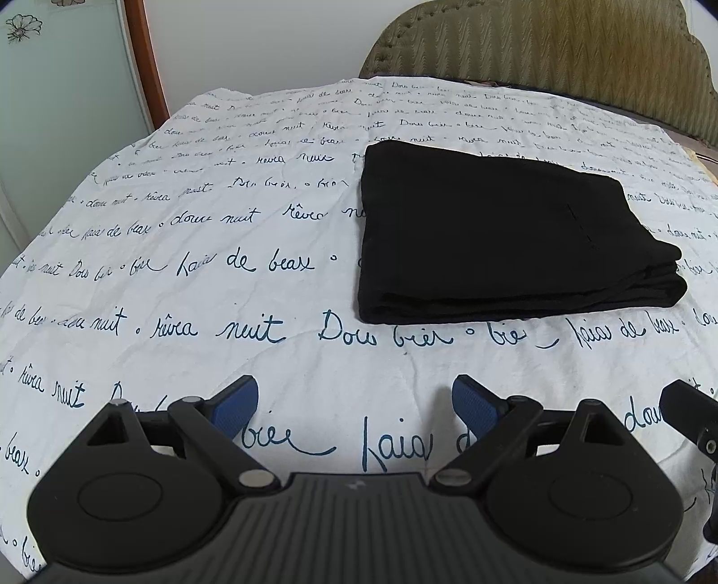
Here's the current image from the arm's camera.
What's the depth of the bed at column 224, row 278 in this frame in meters? Just the number.
0.238
Estimate depth: the point at column 306, row 136. [meters] Just the number.
0.442
Which is at less depth: the black pants at column 502, row 233 or the point at column 360, row 403?
point at column 360, row 403
What's the extra depth of the point at column 291, row 227 beyond the point at column 282, row 414 in meters? Just the number.
0.118
Give me the range from the camera to the point at column 148, row 140. [meters] Just the number.
0.510
Which lies at the greater depth: the point at column 574, row 351 or the point at column 567, row 88?
point at column 567, row 88
